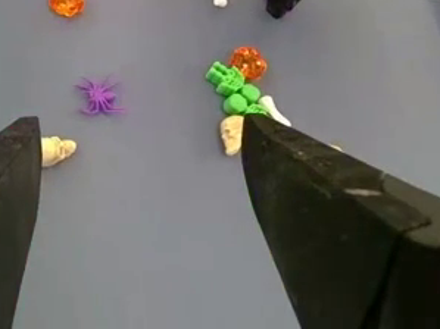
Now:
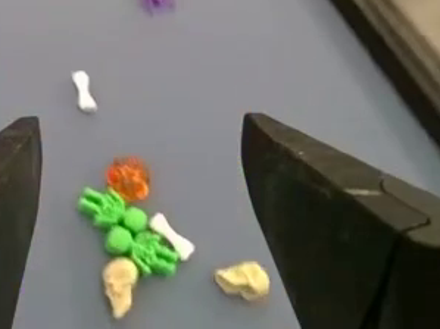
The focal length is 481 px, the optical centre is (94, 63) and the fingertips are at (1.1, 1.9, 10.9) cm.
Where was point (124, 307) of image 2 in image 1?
[235, 147]
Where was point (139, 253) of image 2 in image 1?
[252, 115]
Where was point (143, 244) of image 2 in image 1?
[255, 110]
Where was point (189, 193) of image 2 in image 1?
[294, 87]
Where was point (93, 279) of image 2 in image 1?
[212, 128]
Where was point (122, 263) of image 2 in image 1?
[238, 118]
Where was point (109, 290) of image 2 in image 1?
[225, 134]
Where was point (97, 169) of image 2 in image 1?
[224, 51]
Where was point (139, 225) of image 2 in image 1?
[253, 96]
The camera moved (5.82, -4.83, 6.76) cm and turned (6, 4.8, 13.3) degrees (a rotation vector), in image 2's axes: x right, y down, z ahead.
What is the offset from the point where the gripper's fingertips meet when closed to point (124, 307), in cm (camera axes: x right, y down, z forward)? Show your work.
Same point in image 1: (235, 147)
Lens distortion: small
Without the rotation = (235, 147) rotated by (-6, -4.8, -13.3) degrees = (216, 167)
Parallax in y = 167 - 307 = -140 px
Pixels from centre = 167 - 63 = 104 px
Depth = (focal length · move down - pixels from centre · move ahead) / parallax = (481 · (-4.83) - 104 · 6.76) / (-140) = (-2323.23 - 703.04) / (-140) = -3026.27 / (-140) = 21.6 cm
Right of the camera ≈ 1.4 cm
Down from the camera ≈ 11.1 cm
From the fingertips = (right, down, depth) - fingertips = (1.4, 11.1, 21.6) - (1.1, 1.9, 10.9) = (0.3, 9.2, 10.7) cm
Between the fingers? no
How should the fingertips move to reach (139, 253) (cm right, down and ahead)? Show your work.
Same point in image 1: (252, 115)
Lens distortion: small
Without the rotation = (252, 115) rotated by (-6, -4.8, -13.3) degrees = (224, 131)
Parallax in y = 131 - 253 = -122 px
Pixels from centre = 131 - 63 = 68 px
Depth = (focal length · move down - pixels from centre · move ahead) / parallax = (481 · (-4.83) - 68 · 6.76) / (-122) = (-2323.23 - 459.68) / (-122) = -2782.91 / (-122) = 22.8 cm
Right of the camera = (x - centre x) · depth / focal length = (139 - 94) · 22.8 / 481 = 2.1 cm
Down from the camera = (y - centre y) · depth / focal length = (253 - 63) · 22.8 / 481 = 9.0 cm
From the fingertips = (right, down, depth) - fingertips = (2.1, 9.0, 22.8) - (1.1, 1.9, 10.9) = (1.0, 7.1, 11.9) cm
Between the fingers? no
